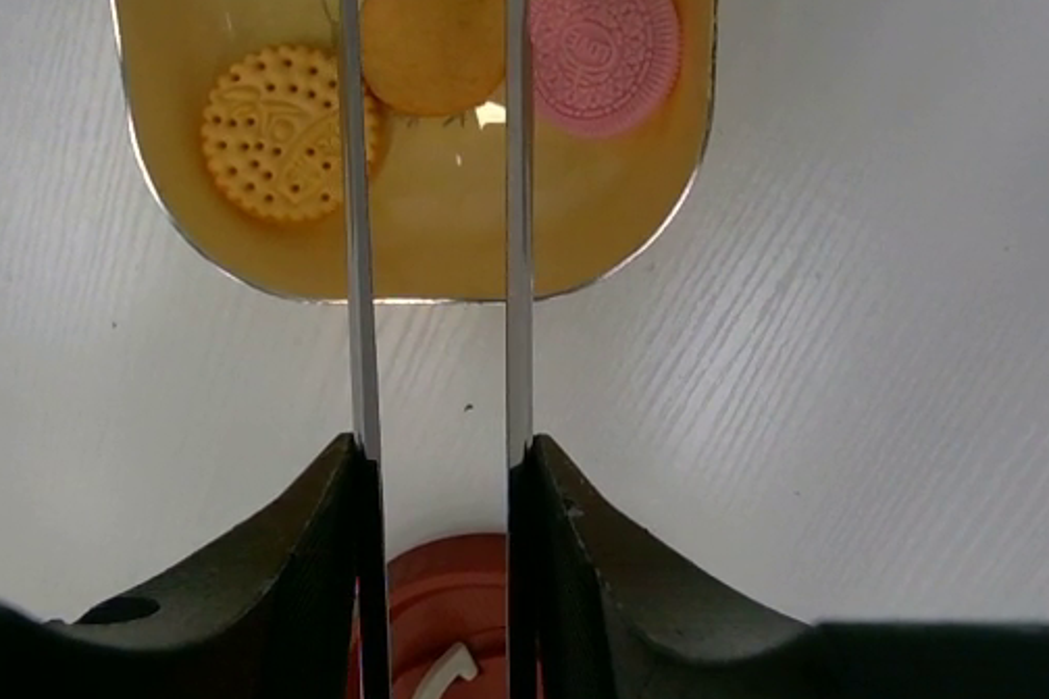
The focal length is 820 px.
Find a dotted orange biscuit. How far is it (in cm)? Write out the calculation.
Pixel: (271, 140)
Edge pixels: (267, 49), (275, 221)
Size in pixels = √((275 - 267)² + (221 - 49)²) = 172 px
Real size ≈ 4.5 cm
Depth = focal length · real size / size in pixels = 820 · 4.5 / 172 = 21.5 cm
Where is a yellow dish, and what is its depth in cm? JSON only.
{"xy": [198, 3], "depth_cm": 21.1}
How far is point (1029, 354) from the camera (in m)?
0.230
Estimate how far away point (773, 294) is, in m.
0.234
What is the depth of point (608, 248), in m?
0.203
